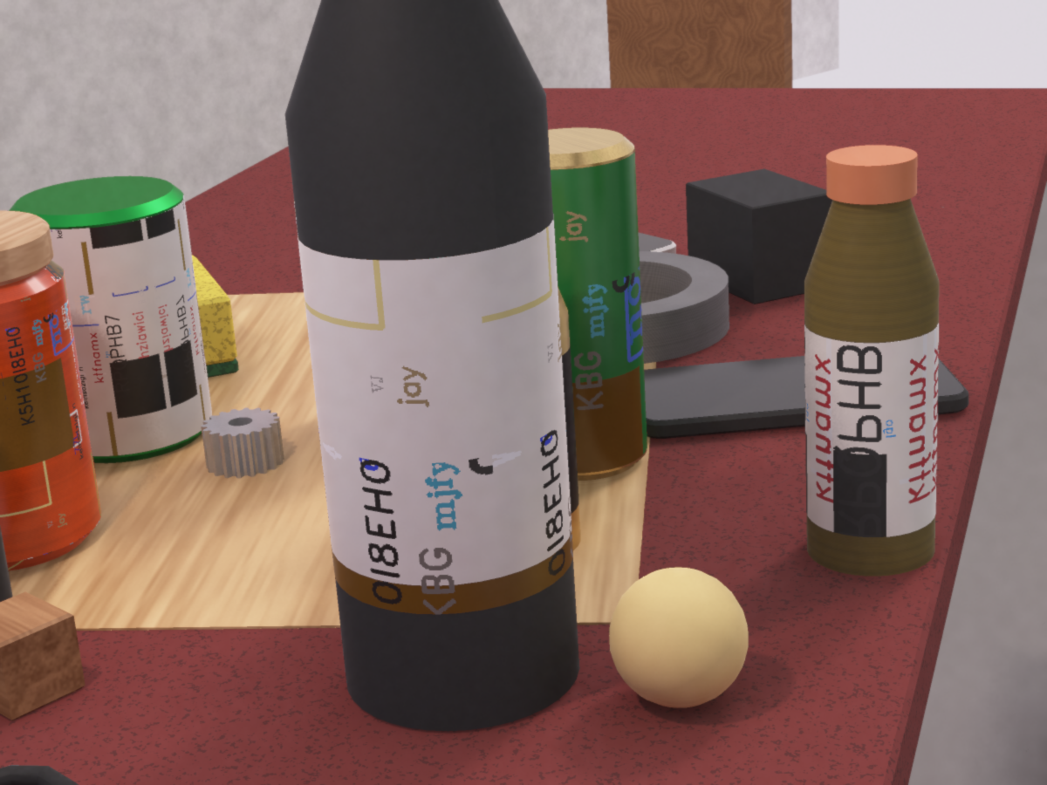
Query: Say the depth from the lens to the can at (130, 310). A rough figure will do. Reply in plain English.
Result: The can at (130, 310) is at a depth of 766 mm.
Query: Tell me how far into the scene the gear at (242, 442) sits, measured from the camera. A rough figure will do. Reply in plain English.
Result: Measured from the camera, the gear at (242, 442) is 762 mm away.
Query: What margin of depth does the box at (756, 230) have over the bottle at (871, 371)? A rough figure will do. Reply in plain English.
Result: The box at (756, 230) is farther from the camera than the bottle at (871, 371) by 311 mm.
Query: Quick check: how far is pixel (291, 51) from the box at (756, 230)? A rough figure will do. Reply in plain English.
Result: From pixel (291, 51) to the box at (756, 230) it is 3974 mm.
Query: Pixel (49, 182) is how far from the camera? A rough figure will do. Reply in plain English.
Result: In this image, the depth of pixel (49, 182) is roughly 4382 mm.
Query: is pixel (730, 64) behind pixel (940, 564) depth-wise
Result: yes
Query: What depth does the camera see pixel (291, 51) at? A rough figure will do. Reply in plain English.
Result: From the viewpoint of this photo, pixel (291, 51) is 4757 mm away.
